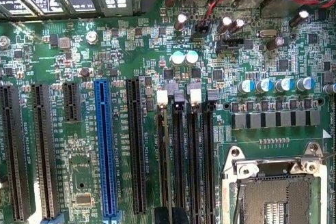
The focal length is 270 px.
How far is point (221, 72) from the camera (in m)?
0.183
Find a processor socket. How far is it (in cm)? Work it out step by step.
Pixel: (276, 209)
Edge pixels: (221, 196), (327, 198)
Apparent size = √((327 − 221)² + (198 − 196)²) = 106 px
Real size ≈ 7.9 cm
Depth = focal length × real size / apparent size = 270 × 7.9 / 106 = 20.1 cm
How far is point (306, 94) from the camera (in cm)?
18.6
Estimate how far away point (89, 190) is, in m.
0.188
